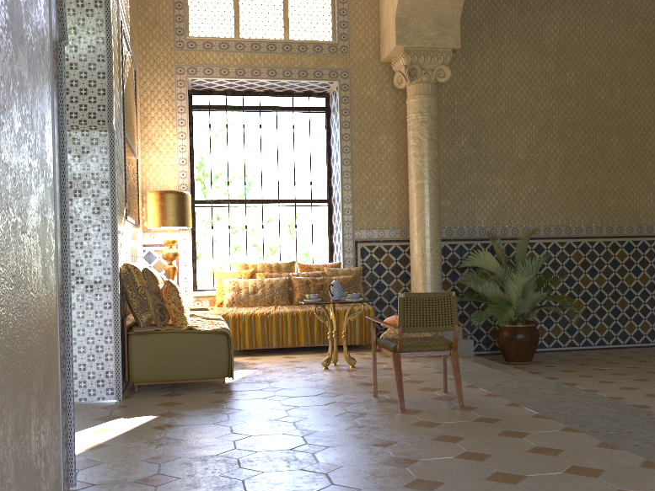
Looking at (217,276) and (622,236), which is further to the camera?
(622,236)

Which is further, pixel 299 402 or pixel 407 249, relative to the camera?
pixel 407 249

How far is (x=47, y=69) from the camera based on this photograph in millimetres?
4817

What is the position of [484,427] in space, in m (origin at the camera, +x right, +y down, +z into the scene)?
(1.43, 1.66, 6.74)

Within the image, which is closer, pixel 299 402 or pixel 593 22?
pixel 299 402

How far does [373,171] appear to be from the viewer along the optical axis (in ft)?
47.0

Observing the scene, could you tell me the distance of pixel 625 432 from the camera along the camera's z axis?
6.42 meters

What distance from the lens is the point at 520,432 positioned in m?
6.51

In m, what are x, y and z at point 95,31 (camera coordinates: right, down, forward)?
(-2.63, -2.43, 8.59)

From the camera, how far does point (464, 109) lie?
1468 cm

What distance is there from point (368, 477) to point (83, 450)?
2569 mm

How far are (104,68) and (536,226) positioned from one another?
933 centimetres

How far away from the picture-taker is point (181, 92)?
540 inches

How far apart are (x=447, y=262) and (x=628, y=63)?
18.5 feet

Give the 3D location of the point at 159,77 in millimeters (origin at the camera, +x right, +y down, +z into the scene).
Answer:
(-3040, -3053, 13673)

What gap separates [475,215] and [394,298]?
7.59 feet

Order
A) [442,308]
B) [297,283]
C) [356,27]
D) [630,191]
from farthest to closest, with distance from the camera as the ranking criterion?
[630,191]
[356,27]
[297,283]
[442,308]

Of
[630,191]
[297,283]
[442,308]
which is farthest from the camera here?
[630,191]

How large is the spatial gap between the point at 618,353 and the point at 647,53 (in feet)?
20.4

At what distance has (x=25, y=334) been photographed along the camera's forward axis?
13.0 feet

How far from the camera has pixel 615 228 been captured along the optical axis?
1519 centimetres

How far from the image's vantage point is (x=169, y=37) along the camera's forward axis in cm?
1372

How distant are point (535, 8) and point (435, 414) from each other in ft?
34.3
